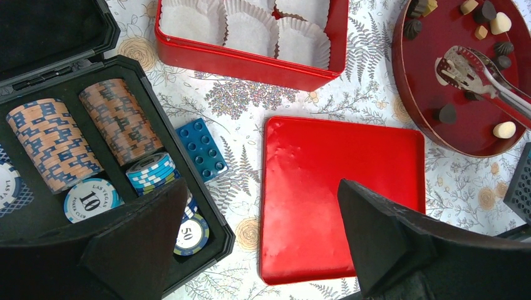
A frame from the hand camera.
With the camera's leftward direction counted as positive, is the sideways correction the gripper needs to line up with the red lid near 307,194 positive or negative?
negative
A card covers exactly one half of the image, right or left. Which half must it be if the part of the round plate near 416,100 is showing?
left
